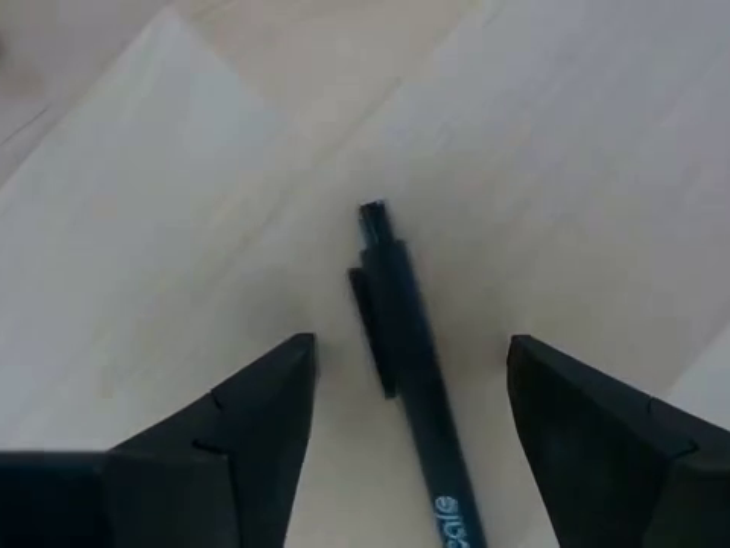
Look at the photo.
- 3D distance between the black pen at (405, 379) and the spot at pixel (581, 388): 39 mm
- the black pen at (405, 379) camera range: 106 mm
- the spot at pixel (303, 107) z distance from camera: 105 mm
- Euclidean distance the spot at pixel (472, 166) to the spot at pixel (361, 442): 66 mm
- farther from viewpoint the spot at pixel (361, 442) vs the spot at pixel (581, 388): The spot at pixel (361, 442)
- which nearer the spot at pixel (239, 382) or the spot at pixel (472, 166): The spot at pixel (239, 382)
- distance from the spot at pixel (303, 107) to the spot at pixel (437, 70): 30 mm
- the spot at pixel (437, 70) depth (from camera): 106 mm
